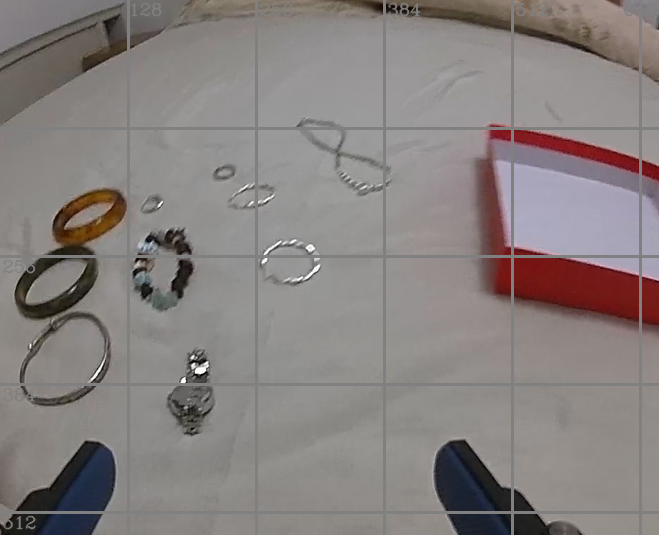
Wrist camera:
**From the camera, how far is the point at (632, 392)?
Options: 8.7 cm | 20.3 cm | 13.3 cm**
20.3 cm

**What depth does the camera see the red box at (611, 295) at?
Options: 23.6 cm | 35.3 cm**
23.6 cm

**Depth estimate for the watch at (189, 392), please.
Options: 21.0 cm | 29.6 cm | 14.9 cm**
21.0 cm

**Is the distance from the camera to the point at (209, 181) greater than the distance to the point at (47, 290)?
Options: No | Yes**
Yes

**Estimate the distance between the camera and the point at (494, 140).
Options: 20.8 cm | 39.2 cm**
39.2 cm

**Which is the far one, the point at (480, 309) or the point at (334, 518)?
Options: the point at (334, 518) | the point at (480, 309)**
the point at (480, 309)

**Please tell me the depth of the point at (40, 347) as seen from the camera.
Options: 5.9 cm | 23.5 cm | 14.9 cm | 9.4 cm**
23.5 cm

